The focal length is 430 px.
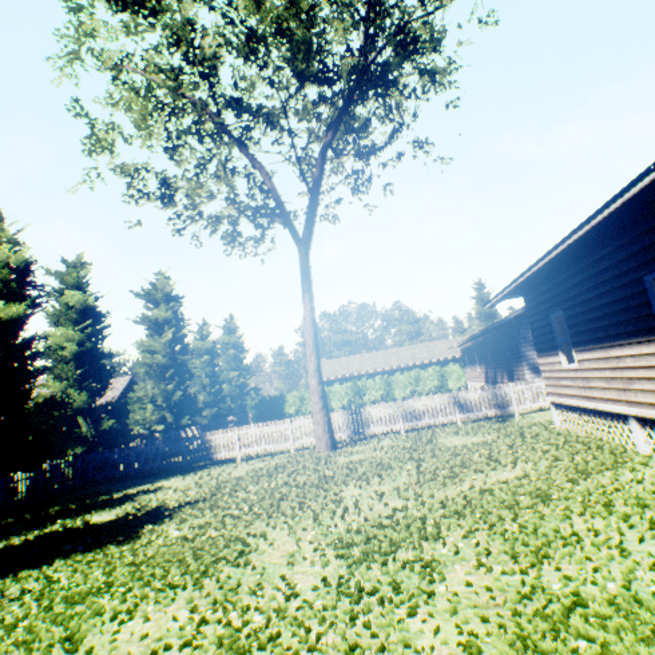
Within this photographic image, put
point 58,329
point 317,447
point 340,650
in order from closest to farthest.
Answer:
point 340,650 < point 317,447 < point 58,329

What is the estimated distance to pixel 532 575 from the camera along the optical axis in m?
4.98

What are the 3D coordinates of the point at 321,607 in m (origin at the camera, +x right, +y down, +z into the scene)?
(-0.04, 3.24, 5.31)

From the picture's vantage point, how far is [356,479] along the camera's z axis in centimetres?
1158

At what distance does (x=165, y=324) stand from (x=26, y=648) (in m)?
30.6

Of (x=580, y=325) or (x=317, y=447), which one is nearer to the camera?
(x=580, y=325)

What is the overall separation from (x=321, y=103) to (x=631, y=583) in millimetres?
21286

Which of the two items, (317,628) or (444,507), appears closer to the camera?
(317,628)

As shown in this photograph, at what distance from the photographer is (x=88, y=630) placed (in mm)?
5966

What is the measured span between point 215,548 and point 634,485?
7264 millimetres

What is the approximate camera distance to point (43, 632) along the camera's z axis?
597 cm

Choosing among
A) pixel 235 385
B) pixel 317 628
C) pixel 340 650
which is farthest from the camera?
pixel 235 385

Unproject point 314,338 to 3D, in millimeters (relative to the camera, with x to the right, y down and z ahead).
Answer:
(-458, 402, 18139)

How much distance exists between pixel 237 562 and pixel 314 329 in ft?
38.4

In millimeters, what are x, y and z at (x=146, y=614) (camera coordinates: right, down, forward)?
(-2291, 3646, 6029)

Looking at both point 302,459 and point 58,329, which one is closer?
point 302,459

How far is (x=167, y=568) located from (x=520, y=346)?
771 inches

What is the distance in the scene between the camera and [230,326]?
49797 mm

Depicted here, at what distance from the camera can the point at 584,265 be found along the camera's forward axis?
9.47 metres

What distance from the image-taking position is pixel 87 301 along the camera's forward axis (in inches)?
1003

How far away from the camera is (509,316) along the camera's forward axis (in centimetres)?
2181

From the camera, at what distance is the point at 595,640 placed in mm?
3681

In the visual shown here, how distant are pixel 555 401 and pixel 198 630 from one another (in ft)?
37.8
